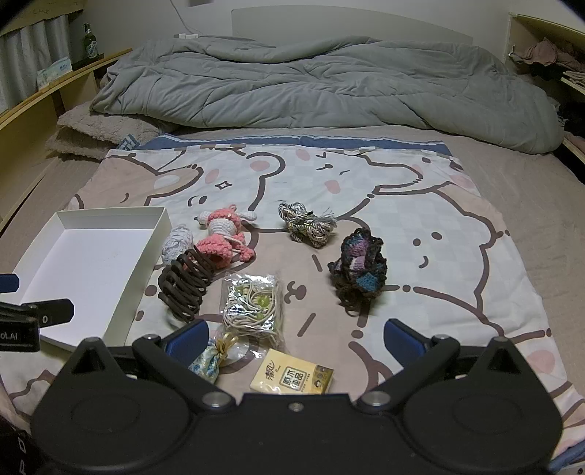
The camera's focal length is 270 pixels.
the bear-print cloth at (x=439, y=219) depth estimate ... 0.447 m
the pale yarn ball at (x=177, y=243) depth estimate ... 0.356 m
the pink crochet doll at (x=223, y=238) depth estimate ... 0.384 m
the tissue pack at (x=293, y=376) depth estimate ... 0.255 m
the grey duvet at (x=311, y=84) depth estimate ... 0.742 m
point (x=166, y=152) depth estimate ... 0.615 m
